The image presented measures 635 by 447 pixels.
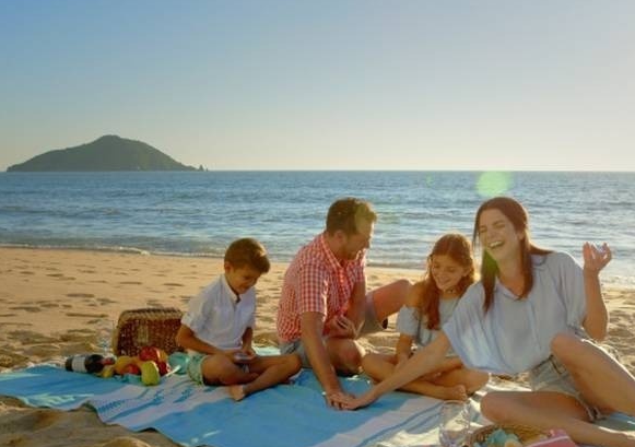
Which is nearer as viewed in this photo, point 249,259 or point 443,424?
point 443,424

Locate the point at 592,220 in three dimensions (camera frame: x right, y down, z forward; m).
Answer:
(10.64, -0.13, 27.68)

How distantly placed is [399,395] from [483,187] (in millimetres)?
66459

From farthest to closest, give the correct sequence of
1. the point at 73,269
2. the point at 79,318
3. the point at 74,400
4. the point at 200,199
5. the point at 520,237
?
the point at 200,199
the point at 73,269
the point at 79,318
the point at 74,400
the point at 520,237

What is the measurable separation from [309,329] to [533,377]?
1.40m

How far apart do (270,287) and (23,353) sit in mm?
4418

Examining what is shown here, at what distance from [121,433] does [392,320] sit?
4.28 metres

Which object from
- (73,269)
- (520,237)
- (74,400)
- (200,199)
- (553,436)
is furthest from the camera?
(200,199)

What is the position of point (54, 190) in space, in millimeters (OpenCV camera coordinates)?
(-20712, -2576, 56246)

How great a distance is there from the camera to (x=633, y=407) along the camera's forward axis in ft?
11.2

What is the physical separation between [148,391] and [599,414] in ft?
9.20

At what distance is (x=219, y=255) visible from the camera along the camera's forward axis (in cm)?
1617

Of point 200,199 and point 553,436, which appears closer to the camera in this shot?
point 553,436

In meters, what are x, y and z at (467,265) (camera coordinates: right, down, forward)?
(0.98, 0.27, 4.71)

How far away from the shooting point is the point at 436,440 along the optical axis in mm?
3980

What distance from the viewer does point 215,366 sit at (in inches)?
187

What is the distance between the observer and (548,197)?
45.5 meters

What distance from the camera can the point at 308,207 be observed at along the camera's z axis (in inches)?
1480

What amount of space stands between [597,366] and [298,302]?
1.93 meters

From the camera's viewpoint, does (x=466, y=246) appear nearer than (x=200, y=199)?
Yes

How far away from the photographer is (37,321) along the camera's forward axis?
6986 millimetres

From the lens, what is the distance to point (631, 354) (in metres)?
6.09

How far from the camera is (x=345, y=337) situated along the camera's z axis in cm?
516
